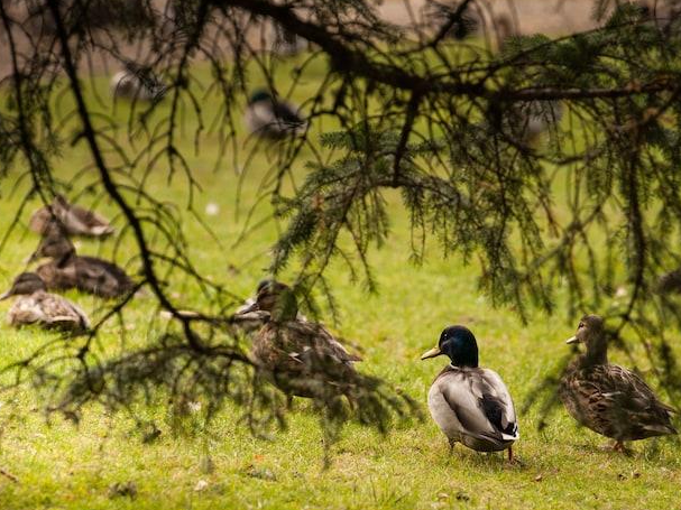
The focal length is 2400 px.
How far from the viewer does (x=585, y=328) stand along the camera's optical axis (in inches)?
596

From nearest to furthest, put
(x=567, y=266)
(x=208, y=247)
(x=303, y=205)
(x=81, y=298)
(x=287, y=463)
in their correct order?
(x=567, y=266) → (x=303, y=205) → (x=287, y=463) → (x=81, y=298) → (x=208, y=247)

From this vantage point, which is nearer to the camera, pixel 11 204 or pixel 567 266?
pixel 567 266

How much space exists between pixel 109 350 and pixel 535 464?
4.15 meters

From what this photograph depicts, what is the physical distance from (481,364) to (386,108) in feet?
31.9

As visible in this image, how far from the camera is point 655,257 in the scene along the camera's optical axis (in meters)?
8.67

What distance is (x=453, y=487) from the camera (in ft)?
42.6

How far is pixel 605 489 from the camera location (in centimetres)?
1343

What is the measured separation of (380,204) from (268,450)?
375 cm

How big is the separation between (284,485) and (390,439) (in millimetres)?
2290

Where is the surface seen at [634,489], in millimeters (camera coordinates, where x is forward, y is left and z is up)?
(13533, -1663, -1326)

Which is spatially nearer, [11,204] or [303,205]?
[303,205]

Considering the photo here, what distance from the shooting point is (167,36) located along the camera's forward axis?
1121 centimetres

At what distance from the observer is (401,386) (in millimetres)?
16821

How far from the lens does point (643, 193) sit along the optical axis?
933 cm

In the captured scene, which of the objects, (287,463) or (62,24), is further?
(287,463)

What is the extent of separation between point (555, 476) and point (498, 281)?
12.1ft

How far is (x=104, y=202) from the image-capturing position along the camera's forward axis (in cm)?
3073

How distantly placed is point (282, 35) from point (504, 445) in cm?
392

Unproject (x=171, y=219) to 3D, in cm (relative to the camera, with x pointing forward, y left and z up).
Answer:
(849, 60, 13)

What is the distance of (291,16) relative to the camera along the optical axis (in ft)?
29.7

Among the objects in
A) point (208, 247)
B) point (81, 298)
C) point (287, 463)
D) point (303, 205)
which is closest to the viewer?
point (303, 205)

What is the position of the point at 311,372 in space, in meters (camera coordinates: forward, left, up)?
(9.16, 0.11, -0.45)
